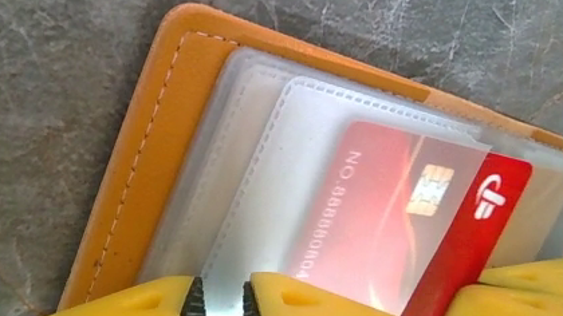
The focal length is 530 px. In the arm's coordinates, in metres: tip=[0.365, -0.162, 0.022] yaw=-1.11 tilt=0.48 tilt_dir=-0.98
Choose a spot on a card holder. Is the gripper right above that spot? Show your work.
Card holder: pixel (141, 168)
Where the gripper would land: (218, 296)
Offset right in the picture ≈ -0.010 m
Offset up in the picture ≈ 0.026 m
Picture right, in the arm's axes = (cos(yaw), sin(yaw)) = (cos(-1.11), sin(-1.11)) = (0.445, -0.896)
Picture up, in the arm's axes = (-sin(yaw), cos(yaw)) = (0.896, 0.445)
Move = offset right × picture right + offset up × picture up = -0.010 × (0.445, -0.896) + 0.026 × (0.896, 0.445) = (0.019, 0.021) m
Target = tip + move = (0.365, -0.162) + (0.019, 0.021) = (0.384, -0.141) m
Distance to move = √(0.019² + 0.021²) = 0.028 m
Lined up (within 0.02 m)? 0.028 ≥ 0.02, so no
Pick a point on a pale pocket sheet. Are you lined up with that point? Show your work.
Pale pocket sheet: pixel (258, 168)
Where the gripper would land: (218, 296)
Offset right in the picture ≈ 0.008 m
Offset up in the picture ≈ 0.024 m
Picture right, in the arm's axes = (cos(yaw), sin(yaw)) = (cos(-1.11), sin(-1.11)) = (0.445, -0.896)
Picture up, in the arm's axes = (-sin(yaw), cos(yaw)) = (0.896, 0.445)
Move = offset right × picture right + offset up × picture up = 0.008 × (0.445, -0.896) + 0.024 × (0.896, 0.445) = (0.025, 0.004) m
Target = tip + move = (0.365, -0.162) + (0.025, 0.004) = (0.390, -0.158) m
Distance to move = √(0.025² + 0.004²) = 0.025 m
Lined up (within 0.02 m)? 0.025 ≥ 0.02, so no
